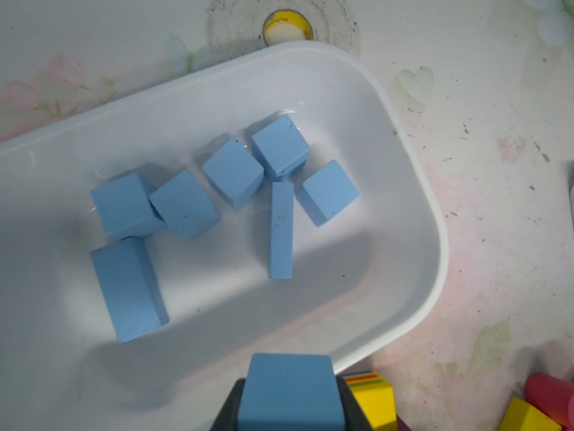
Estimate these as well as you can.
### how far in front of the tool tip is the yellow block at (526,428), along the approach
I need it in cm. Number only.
4.3

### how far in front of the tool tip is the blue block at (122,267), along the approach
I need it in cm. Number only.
7.5

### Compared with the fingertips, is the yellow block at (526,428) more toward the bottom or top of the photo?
bottom

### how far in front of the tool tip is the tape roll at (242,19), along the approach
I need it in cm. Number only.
19.0

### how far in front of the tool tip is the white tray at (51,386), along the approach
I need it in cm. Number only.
2.9

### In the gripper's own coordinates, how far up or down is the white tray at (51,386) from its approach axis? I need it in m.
down by 0.046

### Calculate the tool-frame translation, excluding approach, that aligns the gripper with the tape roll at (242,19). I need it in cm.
left by 3.8 / up by 14.4

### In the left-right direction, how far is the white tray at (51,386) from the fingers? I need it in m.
left by 0.137

